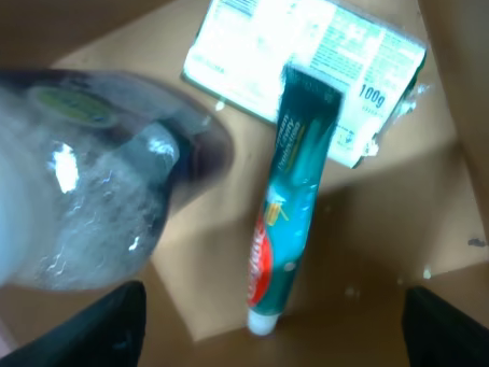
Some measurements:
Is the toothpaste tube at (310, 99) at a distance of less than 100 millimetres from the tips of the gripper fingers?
yes
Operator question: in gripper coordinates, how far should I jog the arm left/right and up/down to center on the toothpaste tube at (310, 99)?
13 millimetres to the right; 42 millimetres up
